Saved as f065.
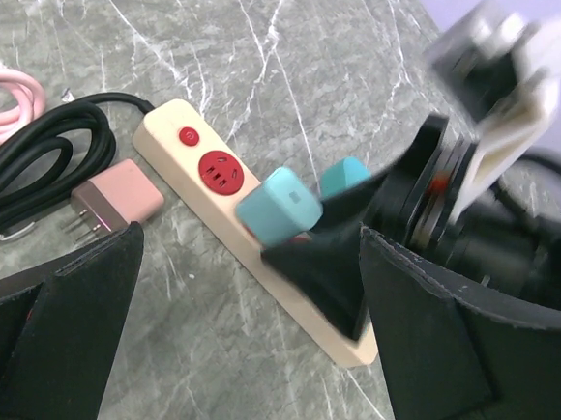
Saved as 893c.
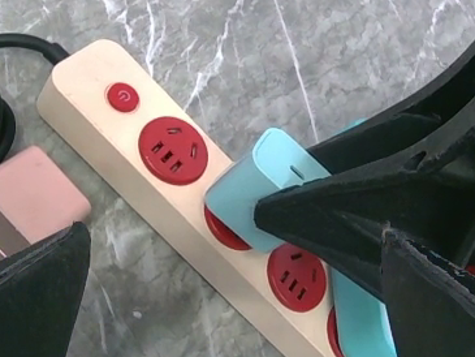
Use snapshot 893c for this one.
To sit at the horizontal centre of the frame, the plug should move right.
